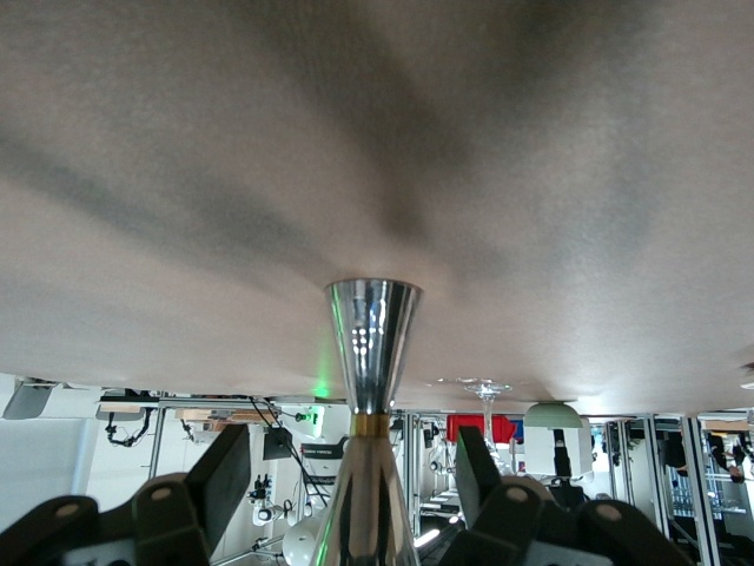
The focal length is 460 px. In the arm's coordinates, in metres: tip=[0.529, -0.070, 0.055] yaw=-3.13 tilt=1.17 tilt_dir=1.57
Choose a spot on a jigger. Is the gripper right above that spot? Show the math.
Jigger: at (371, 342)
Spot straight below the gripper: (352, 460)
Gap right in the picture: about 0.007 m
Gap up in the picture: about 0.001 m
Picture right, in the arm's axes = (cos(yaw), sin(yaw)) = (cos(-3.13), sin(-3.13)) = (-1.000, -0.012)
Picture up, in the arm's axes = (-sin(yaw), cos(yaw)) = (0.012, -1.000)
Move = gap right * picture right + gap up * picture up = 0.007 * (-1.000, -0.012) + 0.001 * (0.012, -1.000) = (-0.007, -0.001) m
New position = tip + move = (0.529, -0.070) + (-0.007, -0.001) = (0.522, -0.071) m
Length of the move = sqrt((-0.007)^2 + (-0.001)^2) = 0.007 m
Lined up (within 0.02 m)? 0.007 < 0.02, so yes
